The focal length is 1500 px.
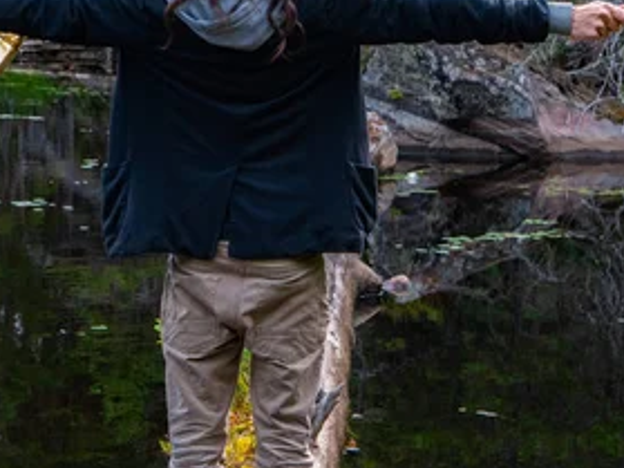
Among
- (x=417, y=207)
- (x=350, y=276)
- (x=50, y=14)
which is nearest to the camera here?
(x=50, y=14)

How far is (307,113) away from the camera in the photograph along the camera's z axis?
336 centimetres

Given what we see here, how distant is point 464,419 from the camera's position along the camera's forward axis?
7434mm

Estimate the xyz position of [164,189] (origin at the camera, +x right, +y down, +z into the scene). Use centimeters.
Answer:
(-33, -10, 336)

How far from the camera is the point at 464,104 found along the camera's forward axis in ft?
57.8

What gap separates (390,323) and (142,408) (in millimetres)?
2377

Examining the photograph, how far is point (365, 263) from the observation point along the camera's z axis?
1065cm

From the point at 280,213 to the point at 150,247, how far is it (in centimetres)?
30

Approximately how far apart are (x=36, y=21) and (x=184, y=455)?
3.45 ft

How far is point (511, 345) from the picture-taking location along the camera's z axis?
8892mm

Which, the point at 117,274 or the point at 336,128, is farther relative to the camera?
the point at 117,274

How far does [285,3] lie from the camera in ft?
10.4

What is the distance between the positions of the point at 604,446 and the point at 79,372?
2673 millimetres

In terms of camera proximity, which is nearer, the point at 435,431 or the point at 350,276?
the point at 435,431

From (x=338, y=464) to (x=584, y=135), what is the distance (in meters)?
11.6

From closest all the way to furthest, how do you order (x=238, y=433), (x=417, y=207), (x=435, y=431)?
(x=238, y=433) → (x=435, y=431) → (x=417, y=207)

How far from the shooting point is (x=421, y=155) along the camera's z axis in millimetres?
17498

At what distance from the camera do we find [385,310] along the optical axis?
9613 millimetres

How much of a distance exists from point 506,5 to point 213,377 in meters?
1.08

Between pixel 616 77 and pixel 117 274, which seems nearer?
pixel 117 274

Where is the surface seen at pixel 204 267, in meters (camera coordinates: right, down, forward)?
(-0.24, 0.08, 3.38)

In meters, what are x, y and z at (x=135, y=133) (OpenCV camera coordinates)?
(-0.40, -0.23, 3.38)

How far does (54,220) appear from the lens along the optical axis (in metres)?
12.1
